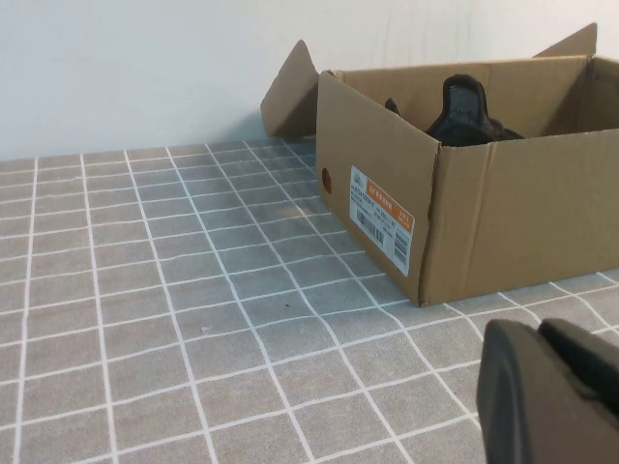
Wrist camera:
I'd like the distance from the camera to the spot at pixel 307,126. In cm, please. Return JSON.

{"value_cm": 72.0}

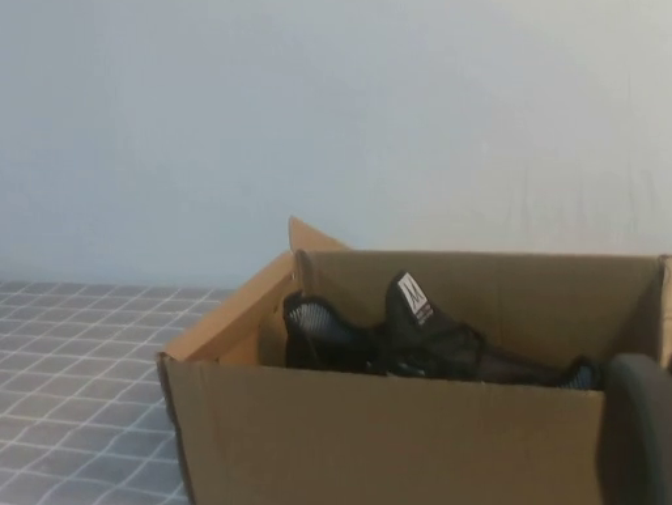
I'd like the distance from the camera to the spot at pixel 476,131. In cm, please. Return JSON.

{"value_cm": 80.7}

